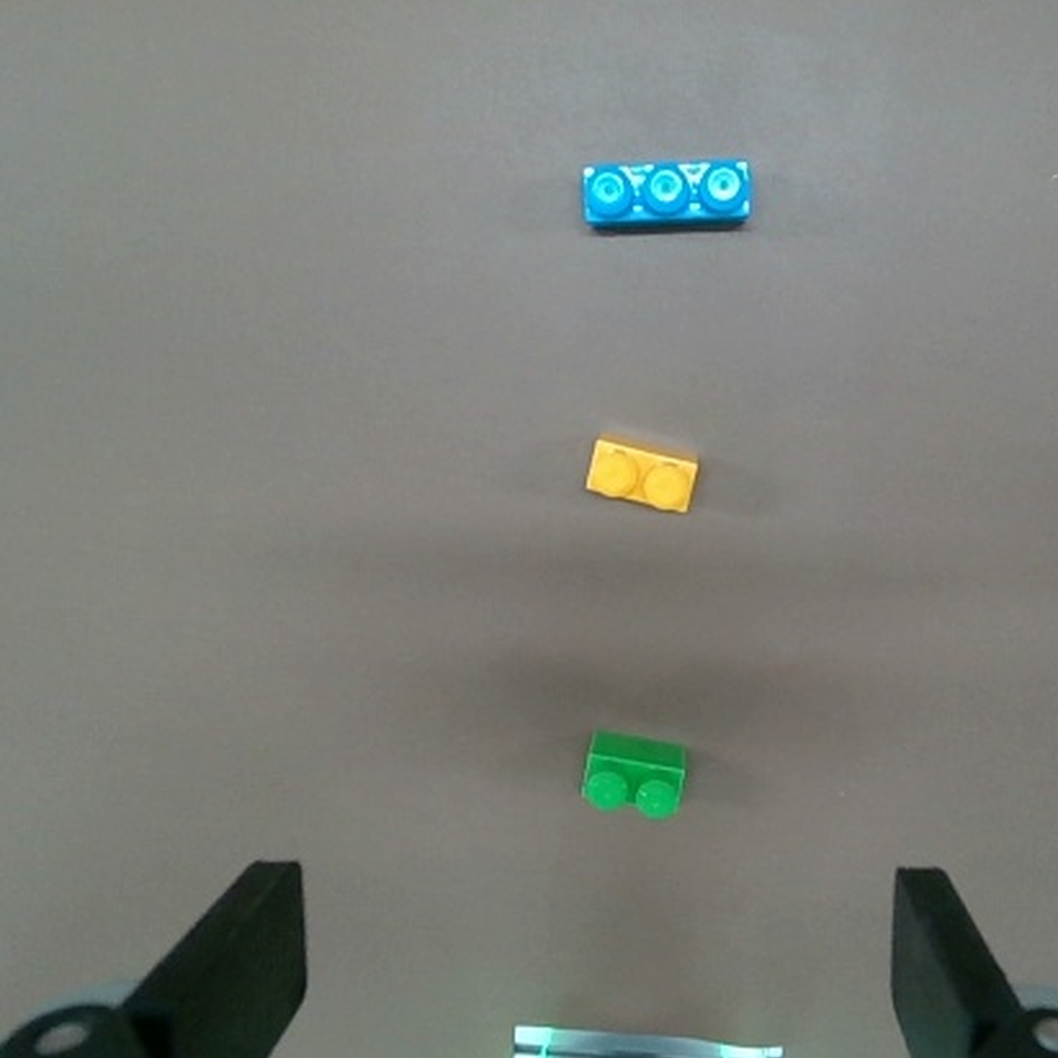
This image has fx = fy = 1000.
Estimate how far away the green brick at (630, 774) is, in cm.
64.0
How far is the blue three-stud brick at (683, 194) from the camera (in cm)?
55.8
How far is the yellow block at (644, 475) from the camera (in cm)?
59.4
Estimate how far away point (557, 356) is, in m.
0.619
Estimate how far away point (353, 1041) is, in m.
0.728
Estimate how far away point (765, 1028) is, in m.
0.722
